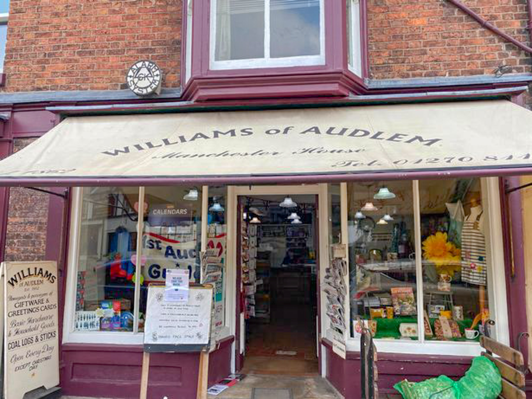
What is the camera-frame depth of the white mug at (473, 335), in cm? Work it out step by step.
Opposite edges: (464, 333), (479, 333)
Real span parallel to the image plane ≈ 19.1 cm
Span in pixels = 479 - 464 = 15 px
Focal length ≈ 390 px
Distance = focal length · real span / span in pixels = 390 · 19.1 / 15 = 496.6 cm
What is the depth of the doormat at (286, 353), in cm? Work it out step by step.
Opposite edges: (275, 352), (297, 353)
Real span parallel to the image plane ≈ 37.6 cm
Span in pixels = √((297 - 275)² + (353 - 352)²) = 22 px
Distance = focal length · real span / span in pixels = 390 · 37.6 / 22 = 666.5 cm
